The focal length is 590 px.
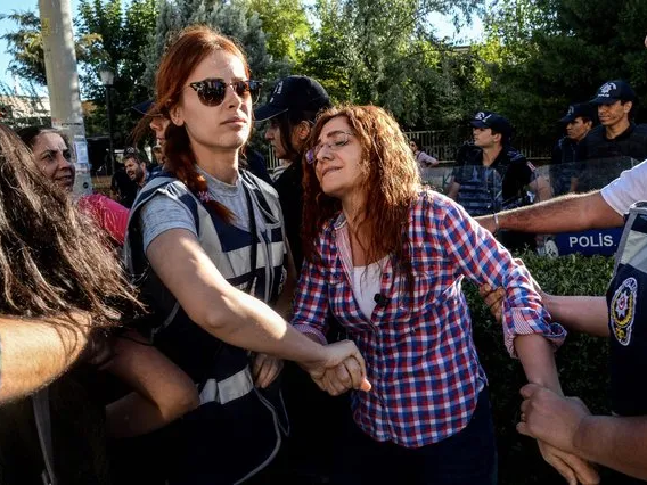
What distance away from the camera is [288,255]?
240 cm

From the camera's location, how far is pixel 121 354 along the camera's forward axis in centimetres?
157

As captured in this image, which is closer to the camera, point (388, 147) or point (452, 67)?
point (388, 147)

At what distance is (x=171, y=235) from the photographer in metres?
1.69

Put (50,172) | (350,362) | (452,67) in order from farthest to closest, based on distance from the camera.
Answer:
(452,67), (50,172), (350,362)

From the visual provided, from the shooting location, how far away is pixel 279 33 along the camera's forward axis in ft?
112

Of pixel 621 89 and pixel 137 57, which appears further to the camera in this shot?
pixel 137 57

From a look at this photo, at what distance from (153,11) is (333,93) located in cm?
883

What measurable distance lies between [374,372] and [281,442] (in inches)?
16.7

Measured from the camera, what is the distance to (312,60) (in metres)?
28.5

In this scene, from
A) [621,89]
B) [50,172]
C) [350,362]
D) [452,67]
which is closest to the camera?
[350,362]

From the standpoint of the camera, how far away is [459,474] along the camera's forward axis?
2.09m

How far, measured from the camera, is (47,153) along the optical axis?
3.77 metres

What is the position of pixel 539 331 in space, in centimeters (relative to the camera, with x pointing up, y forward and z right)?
(-29, 188, 69)

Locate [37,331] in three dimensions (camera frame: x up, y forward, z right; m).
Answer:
(-0.18, 1.20, -0.59)

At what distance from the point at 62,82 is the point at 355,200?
212 inches

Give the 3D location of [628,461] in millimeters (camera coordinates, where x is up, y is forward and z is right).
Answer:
(-475, 1272, 660)

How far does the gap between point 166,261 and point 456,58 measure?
87.0ft

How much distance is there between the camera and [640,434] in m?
1.24

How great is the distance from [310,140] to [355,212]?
1.28 ft

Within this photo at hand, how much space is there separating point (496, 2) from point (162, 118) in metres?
25.6

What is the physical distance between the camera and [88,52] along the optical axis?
23.3 metres

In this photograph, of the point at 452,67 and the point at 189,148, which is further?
the point at 452,67
